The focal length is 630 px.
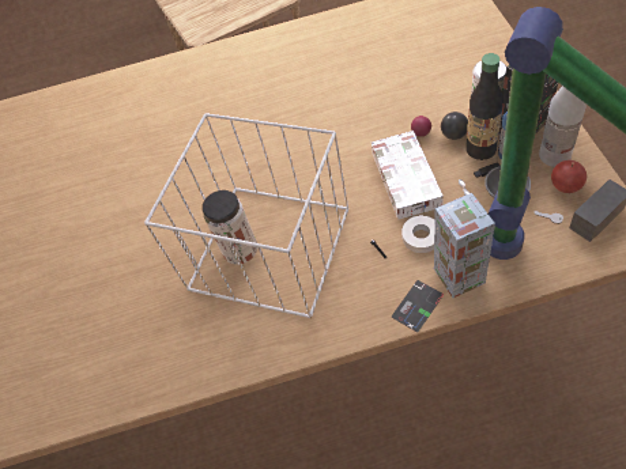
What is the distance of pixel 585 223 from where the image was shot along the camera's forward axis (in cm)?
106.5

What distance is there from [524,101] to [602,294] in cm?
130.6

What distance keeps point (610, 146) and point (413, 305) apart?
4.927 feet

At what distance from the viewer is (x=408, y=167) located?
1.19 m

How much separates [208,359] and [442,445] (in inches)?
36.16

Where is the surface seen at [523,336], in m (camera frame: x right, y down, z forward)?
(0.630, 0.304, 1.861)

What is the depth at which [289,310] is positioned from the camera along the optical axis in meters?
1.10

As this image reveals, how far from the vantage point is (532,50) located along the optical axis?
2.366 feet

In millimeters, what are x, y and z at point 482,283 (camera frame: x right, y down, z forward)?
(292, 84, 1069)

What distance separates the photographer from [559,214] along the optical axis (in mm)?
1125

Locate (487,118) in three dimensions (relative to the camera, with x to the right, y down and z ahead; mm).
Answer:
(320, -211, 1129)

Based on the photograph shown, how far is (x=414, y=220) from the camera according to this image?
3.759ft

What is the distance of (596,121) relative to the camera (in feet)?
7.45

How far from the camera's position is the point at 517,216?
38.83 inches

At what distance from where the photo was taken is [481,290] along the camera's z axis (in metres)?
1.07
